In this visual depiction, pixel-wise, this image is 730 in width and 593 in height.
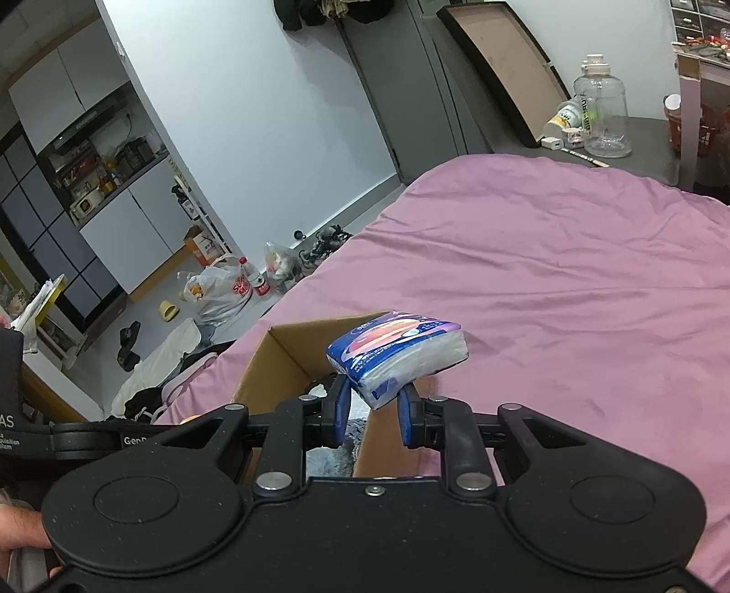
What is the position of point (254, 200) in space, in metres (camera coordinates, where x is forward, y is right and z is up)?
(1.334, -0.511, 0.425)

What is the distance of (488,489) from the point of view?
0.053 m

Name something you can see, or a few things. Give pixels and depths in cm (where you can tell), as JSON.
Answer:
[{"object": "box", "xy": [273, 365], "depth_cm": 34.8}, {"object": "blue tissue pack", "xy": [396, 351], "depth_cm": 11.4}, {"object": "big clear jug", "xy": [602, 113]}]

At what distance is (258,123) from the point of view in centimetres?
121.4

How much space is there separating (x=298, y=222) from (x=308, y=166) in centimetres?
26.2

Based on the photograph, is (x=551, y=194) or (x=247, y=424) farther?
(x=551, y=194)

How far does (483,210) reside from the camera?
50.4 cm

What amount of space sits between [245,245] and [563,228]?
127.3 cm

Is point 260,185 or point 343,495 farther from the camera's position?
point 260,185

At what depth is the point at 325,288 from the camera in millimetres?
519

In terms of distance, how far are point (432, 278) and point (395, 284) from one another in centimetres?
5.2

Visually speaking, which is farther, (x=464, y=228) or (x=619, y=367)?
(x=464, y=228)

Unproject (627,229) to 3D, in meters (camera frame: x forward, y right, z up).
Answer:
(0.359, 0.339, 0.095)

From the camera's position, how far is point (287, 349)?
0.366 m

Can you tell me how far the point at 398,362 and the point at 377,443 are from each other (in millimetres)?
128

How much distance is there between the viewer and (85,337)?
6.903 feet

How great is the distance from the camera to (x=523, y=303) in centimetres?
35.0

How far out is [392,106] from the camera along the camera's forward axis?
1.421 m
